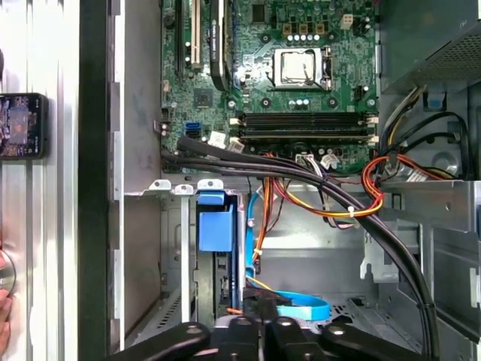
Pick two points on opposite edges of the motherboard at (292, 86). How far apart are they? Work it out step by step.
Real span: about 24.4 cm
Opposite edges: (161, 86), (375, 86)
Span in the image = 375 - 161 = 214 px
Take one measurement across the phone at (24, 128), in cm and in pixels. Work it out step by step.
Real span: about 7.8 cm
Opposite edges: (24, 93), (24, 159)
Span in the image = 159 - 93 = 66 px
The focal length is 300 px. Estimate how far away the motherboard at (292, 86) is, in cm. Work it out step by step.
Depth = focal length * real span / span in the image = 300 * 24.4 / 214 = 34.2 cm
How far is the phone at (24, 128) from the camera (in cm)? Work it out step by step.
Depth = focal length * real span / span in the image = 300 * 7.8 / 66 = 35.5 cm
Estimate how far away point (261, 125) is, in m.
0.33
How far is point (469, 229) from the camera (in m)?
0.19
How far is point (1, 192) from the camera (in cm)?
36.7
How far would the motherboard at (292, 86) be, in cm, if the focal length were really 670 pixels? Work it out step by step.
Depth = focal length * real span / span in the image = 670 * 24.4 / 214 = 76.4 cm
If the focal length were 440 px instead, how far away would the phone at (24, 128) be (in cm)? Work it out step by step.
Depth = focal length * real span / span in the image = 440 * 7.8 / 66 = 52.0 cm
